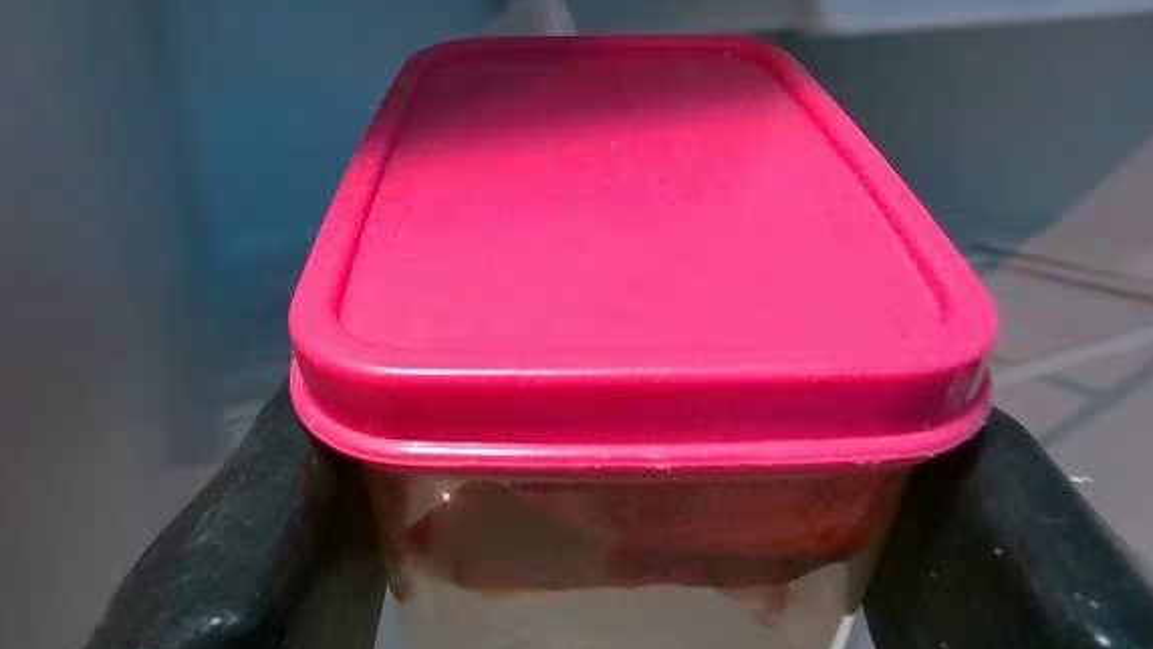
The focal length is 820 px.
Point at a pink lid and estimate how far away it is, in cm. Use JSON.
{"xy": [623, 252], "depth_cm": 8.1}
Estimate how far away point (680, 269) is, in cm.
7.7
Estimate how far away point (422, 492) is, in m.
0.07
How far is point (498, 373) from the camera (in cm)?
6.2
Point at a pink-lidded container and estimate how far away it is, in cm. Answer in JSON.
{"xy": [637, 337], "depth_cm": 6.6}
